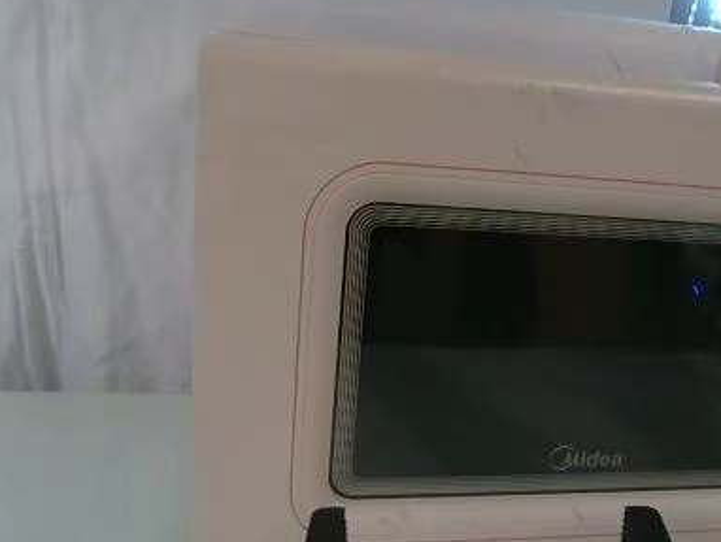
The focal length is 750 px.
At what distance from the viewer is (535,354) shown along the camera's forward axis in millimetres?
309

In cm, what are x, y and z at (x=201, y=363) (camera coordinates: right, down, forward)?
(-5.9, 3.5, 28.8)

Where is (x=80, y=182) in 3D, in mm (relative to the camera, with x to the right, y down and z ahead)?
(-211, -67, 593)

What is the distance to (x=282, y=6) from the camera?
579 mm

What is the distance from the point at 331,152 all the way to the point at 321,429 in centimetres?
11.2

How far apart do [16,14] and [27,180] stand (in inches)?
4.69

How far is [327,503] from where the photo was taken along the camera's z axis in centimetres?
31.3

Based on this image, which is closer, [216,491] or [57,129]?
[216,491]

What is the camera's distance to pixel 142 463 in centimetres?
47.6

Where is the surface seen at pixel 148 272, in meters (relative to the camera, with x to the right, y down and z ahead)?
(-0.168, 0.002, 0.618)

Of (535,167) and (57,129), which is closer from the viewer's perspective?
(535,167)

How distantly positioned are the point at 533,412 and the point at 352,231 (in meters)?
0.115

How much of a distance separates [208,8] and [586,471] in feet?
1.418

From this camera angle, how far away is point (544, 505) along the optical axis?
0.327 meters

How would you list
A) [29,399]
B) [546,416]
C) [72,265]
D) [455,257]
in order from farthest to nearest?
1. [72,265]
2. [29,399]
3. [546,416]
4. [455,257]

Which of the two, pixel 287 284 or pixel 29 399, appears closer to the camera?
pixel 287 284

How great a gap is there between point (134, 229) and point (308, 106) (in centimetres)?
38.1

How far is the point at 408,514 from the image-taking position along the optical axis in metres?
0.318

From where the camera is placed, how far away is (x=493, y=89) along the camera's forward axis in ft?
0.871

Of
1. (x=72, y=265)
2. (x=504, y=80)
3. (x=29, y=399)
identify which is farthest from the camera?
(x=72, y=265)

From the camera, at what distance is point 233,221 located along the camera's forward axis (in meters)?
0.272

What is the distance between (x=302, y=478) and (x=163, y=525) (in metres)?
0.144

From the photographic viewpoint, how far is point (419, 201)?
0.908 feet
